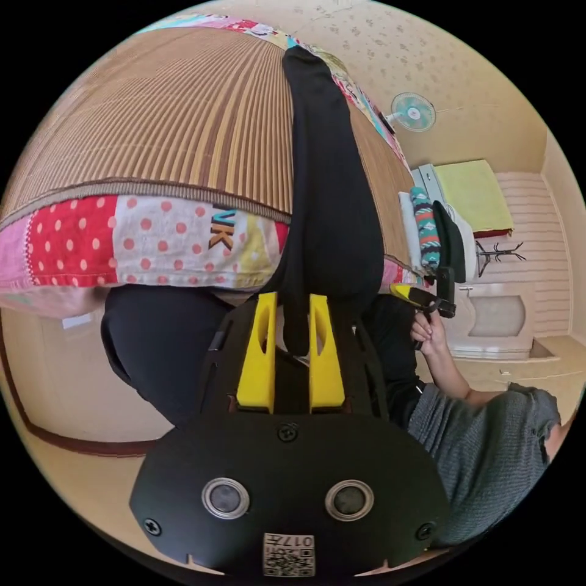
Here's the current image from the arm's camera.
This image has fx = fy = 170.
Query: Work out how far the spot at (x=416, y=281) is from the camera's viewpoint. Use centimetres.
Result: 82.8 cm.
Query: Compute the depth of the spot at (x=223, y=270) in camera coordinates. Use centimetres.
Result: 22.7 cm.
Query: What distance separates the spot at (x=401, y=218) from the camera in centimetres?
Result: 72.1 cm.
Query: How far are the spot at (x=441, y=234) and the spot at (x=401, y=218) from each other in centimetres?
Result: 21.3 cm.
